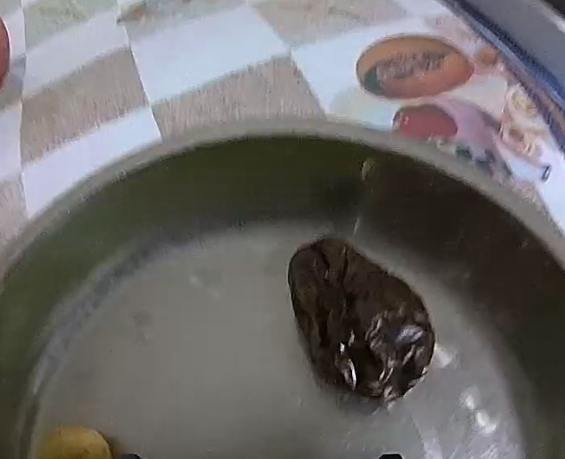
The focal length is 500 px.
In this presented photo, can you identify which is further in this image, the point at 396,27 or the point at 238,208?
the point at 396,27

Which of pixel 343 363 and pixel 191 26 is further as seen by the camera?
pixel 191 26

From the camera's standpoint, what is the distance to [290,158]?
168 millimetres

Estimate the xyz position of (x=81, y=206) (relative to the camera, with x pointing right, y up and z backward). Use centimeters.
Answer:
(-6.9, 1.0, -16.3)

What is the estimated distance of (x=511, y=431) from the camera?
0.450 ft

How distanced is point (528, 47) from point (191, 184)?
0.18 meters

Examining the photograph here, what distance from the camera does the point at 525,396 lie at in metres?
0.14

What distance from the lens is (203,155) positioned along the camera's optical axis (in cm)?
16.8

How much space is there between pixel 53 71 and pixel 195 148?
0.14 meters

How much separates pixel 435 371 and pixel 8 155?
211 mm

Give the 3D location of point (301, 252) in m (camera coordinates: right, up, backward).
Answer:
(0.006, -0.007, -0.160)

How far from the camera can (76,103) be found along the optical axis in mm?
224

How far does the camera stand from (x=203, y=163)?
169 millimetres

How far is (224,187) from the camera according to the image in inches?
6.81

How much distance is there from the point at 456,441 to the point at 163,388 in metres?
0.10

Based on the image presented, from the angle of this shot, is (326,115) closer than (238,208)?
No

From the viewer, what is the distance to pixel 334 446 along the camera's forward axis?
144mm

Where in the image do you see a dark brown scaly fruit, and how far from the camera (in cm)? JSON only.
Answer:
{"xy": [359, 329], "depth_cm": 13.0}
